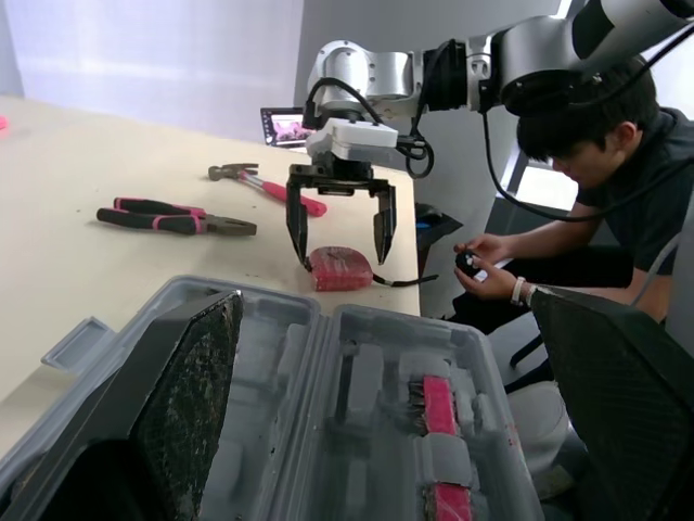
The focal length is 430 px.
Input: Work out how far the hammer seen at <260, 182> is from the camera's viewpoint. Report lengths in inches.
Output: 21.3 inches.
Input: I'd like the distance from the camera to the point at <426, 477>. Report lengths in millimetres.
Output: 202 millimetres.
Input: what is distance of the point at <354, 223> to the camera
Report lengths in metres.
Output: 0.496 metres.
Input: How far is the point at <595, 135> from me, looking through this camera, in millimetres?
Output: 781 millimetres.
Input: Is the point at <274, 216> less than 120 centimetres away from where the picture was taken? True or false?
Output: True.
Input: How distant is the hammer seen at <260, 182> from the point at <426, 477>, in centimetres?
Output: 42.2 centimetres.
